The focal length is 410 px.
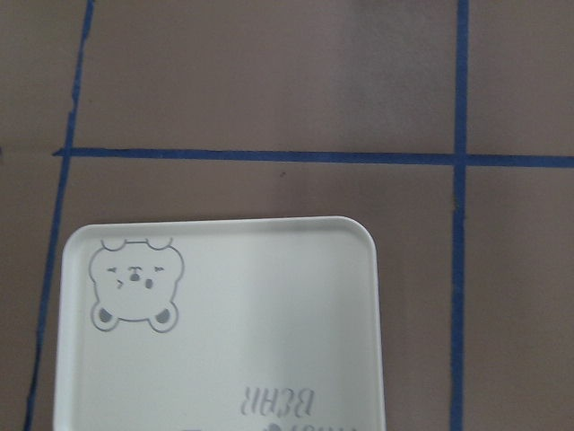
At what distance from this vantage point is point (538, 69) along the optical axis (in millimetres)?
366

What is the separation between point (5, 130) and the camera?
470mm

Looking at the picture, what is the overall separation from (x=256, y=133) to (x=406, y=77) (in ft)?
0.496

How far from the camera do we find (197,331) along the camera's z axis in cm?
39.0

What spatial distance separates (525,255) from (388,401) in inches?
6.61

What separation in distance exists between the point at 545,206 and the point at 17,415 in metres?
0.537

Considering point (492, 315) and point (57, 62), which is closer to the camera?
point (492, 315)

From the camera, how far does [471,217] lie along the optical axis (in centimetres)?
35.9

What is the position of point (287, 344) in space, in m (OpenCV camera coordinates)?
(-0.001, 0.117, 0.373)

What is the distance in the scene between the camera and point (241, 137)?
41.2cm

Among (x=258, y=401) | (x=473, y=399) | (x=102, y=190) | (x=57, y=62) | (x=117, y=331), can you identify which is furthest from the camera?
(x=57, y=62)

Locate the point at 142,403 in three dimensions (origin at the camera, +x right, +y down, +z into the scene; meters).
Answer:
(-0.137, 0.178, 0.390)

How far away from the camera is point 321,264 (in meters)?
0.376

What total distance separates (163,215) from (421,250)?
9.78 inches

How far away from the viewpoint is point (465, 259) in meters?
0.355

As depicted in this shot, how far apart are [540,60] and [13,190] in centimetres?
54.5

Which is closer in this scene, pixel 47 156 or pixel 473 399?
pixel 473 399

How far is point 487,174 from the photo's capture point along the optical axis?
361mm

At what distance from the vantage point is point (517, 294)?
34.3 cm

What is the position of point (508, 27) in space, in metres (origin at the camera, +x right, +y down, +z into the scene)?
(0.201, -0.170, 0.376)

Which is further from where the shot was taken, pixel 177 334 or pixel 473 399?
pixel 177 334

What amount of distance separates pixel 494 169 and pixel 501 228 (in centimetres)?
5.2

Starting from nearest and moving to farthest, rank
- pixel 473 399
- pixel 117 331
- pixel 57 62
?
pixel 473 399, pixel 117 331, pixel 57 62
